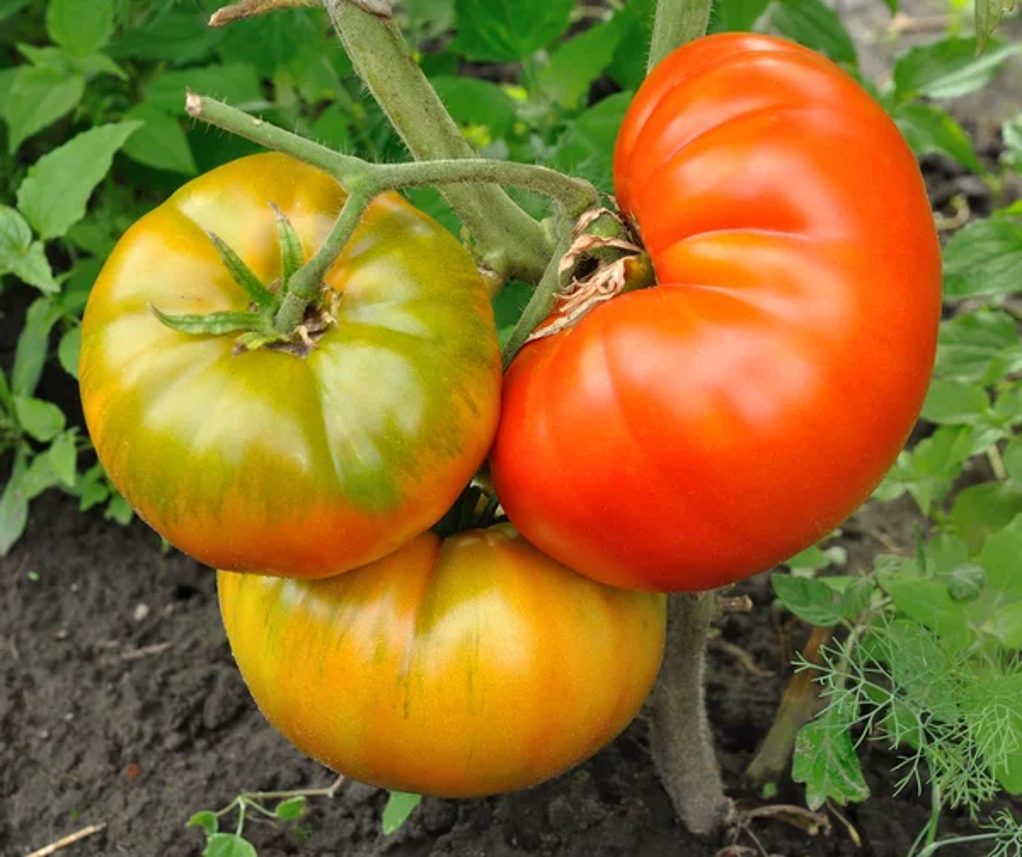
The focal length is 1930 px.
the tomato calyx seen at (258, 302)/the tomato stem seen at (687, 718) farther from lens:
the tomato stem
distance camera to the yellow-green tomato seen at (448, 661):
40 cm
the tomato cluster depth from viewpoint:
37 cm
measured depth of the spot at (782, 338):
36 cm
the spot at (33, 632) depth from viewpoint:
57 cm
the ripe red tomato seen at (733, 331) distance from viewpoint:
36 cm
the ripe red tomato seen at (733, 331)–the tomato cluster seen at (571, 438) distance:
4 cm
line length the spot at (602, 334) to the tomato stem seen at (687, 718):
13 cm
